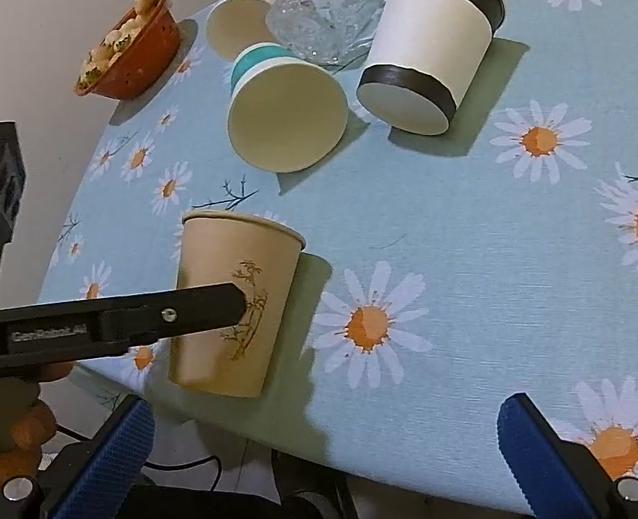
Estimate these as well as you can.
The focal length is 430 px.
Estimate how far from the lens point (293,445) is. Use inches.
I'd say 8.2 inches.
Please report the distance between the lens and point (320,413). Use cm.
Depth: 20.8 centimeters.
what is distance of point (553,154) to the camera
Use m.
The camera is 0.191 meters from point (553,154).
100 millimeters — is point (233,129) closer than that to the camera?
Nope
